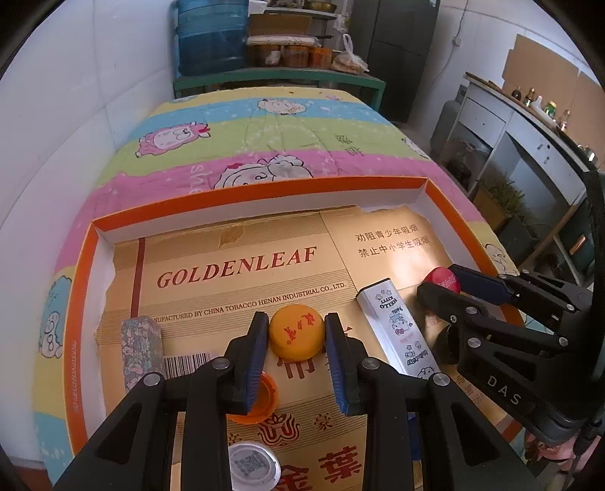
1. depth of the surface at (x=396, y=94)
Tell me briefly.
Around 151.7 cm.
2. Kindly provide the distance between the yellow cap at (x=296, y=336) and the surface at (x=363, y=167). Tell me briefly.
approx 21.4 cm
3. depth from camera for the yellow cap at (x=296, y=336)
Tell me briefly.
Estimated at 11.2 cm.
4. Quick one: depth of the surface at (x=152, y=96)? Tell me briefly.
39.5 cm, roughly.
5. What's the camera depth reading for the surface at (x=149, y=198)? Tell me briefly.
Around 19.0 cm.
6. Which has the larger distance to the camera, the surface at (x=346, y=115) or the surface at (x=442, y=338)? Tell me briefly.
The surface at (x=346, y=115) is more distant.
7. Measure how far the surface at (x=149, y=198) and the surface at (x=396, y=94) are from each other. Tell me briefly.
I'd say 214.4 cm.
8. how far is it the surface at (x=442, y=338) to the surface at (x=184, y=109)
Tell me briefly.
Around 52.7 cm.
